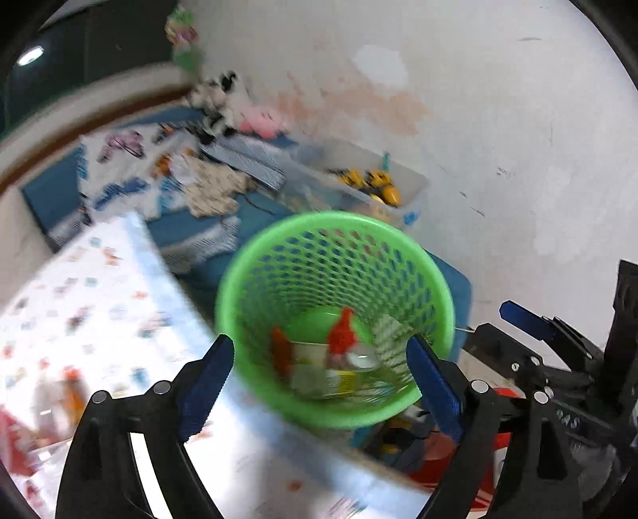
The z-distance from the camera to the point at [397, 117] is 67 centimeters.
The camera depth at the point at [370, 205] is 62 centimeters.
The point at [397, 117] and the point at [249, 304] are 75 centimeters apart.
The distance separating the point at [475, 266] and the point at [457, 296] is roughly 15 centimeters.
